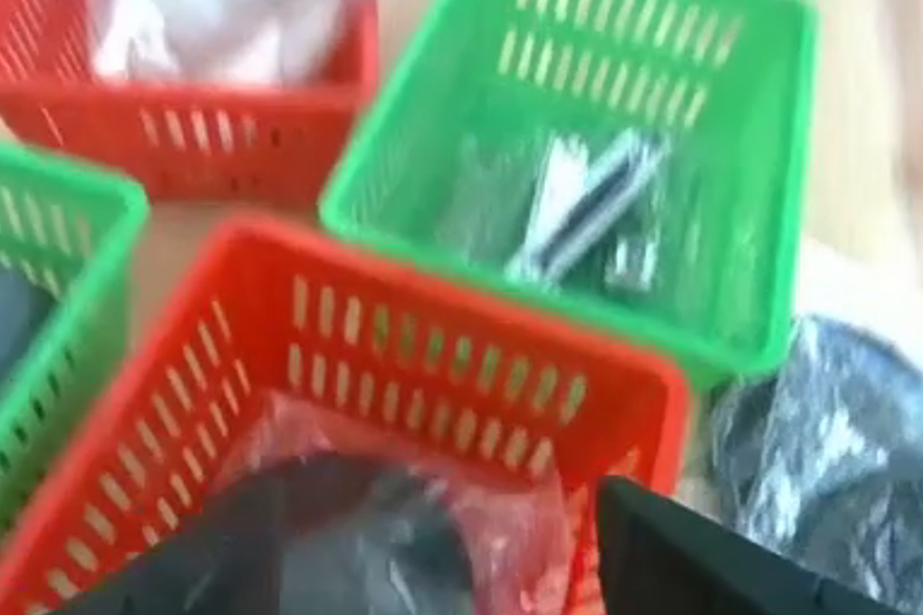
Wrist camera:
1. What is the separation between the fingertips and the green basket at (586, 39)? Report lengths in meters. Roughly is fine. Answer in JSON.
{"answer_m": 0.23}
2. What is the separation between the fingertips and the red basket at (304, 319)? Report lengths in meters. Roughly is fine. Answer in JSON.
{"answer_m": 0.10}
